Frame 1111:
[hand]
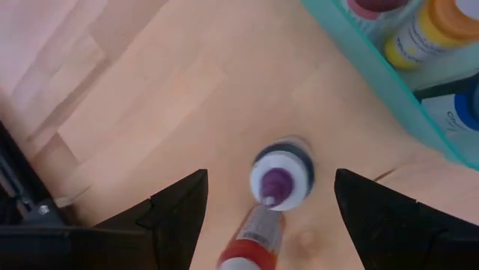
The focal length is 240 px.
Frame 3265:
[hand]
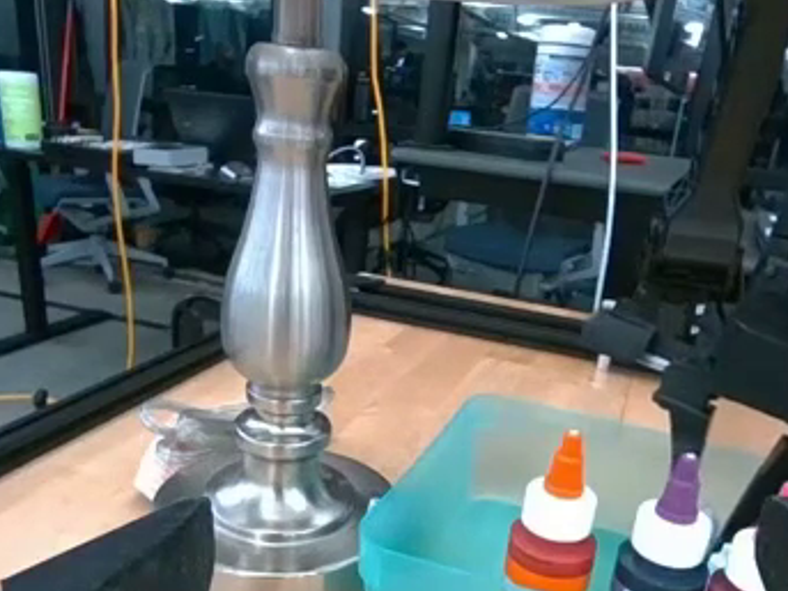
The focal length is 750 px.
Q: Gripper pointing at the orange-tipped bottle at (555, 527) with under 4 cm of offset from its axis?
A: No
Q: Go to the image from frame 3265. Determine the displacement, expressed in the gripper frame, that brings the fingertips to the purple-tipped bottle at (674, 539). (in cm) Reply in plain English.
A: To get to the purple-tipped bottle at (674, 539): 8.5 cm right, 8.7 cm down and 15.1 cm forward.
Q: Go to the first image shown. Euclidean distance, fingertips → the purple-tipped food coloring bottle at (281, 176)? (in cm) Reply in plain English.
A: roughly 1.9 cm
